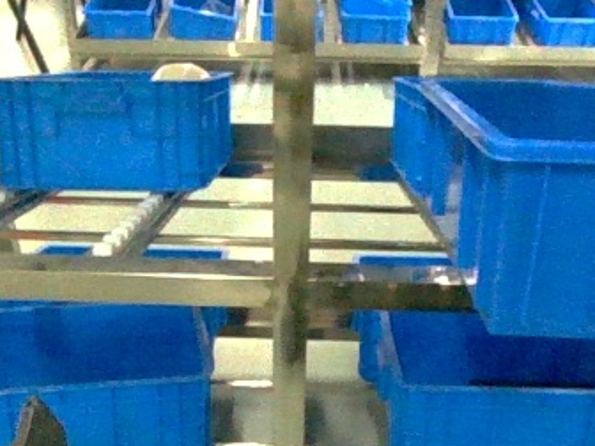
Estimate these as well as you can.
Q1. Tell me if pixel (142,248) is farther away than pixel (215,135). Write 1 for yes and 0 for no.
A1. 0

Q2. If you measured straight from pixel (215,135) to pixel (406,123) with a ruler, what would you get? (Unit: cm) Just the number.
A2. 31.3

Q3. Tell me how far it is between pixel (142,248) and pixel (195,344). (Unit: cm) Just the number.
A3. 37.8

